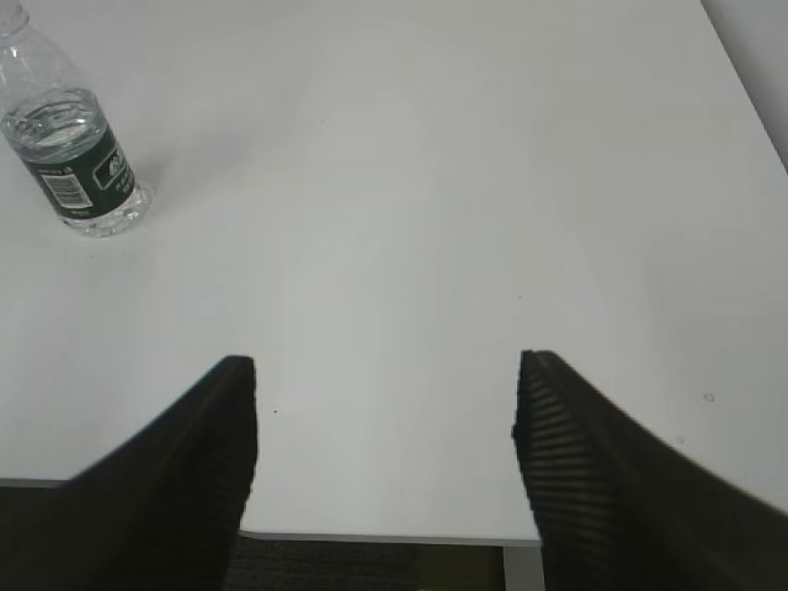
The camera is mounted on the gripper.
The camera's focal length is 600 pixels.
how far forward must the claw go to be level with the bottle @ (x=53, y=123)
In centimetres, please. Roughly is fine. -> roughly 28 centimetres
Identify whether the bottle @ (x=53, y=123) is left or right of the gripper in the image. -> left
